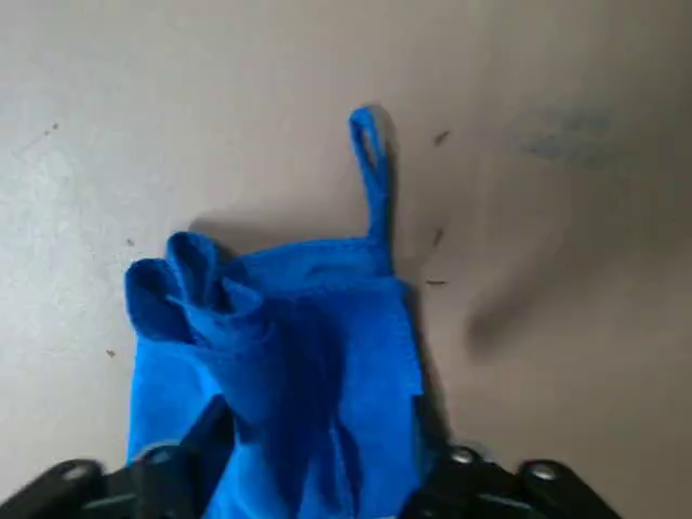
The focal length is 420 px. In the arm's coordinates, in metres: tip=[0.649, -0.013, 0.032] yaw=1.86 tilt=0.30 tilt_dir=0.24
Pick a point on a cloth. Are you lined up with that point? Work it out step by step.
Cloth: at (281, 346)
Going straight down, the gripper lands at: (327, 375)
Offset right in the picture ≈ -0.016 m
Offset up in the picture ≈ 0.019 m
Picture right, in the arm's axes = (cos(yaw), sin(yaw)) = (cos(1.86), sin(1.86)) = (-0.285, 0.958)
Picture up, in the arm's axes = (-sin(yaw), cos(yaw)) = (-0.958, -0.285)
Move = offset right × picture right + offset up × picture up = -0.016 × (-0.285, 0.958) + 0.019 × (-0.958, -0.285) = (-0.014, -0.021) m
Goal = tip + move = (0.649, -0.013) + (-0.014, -0.021) = (0.635, -0.034) m
Distance to move = √((-0.014)² + (-0.021)²) = 0.025 m
Lined up (within 0.02 m)? 0.025 ≥ 0.02, so no
